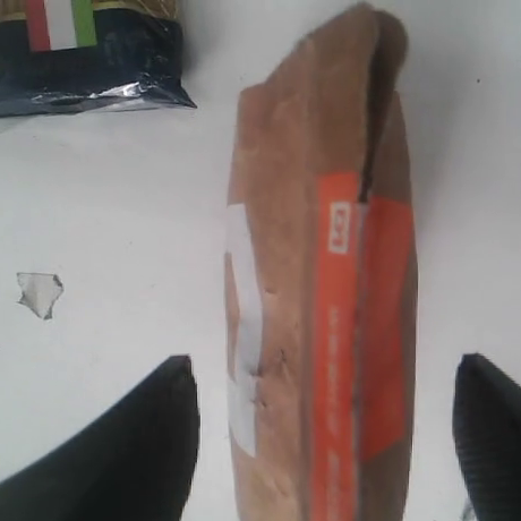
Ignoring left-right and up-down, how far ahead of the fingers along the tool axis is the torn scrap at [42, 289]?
14 cm.

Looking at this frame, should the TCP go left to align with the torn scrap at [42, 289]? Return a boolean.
True

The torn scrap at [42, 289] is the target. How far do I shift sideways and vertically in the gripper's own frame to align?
13 cm left; 4 cm down.

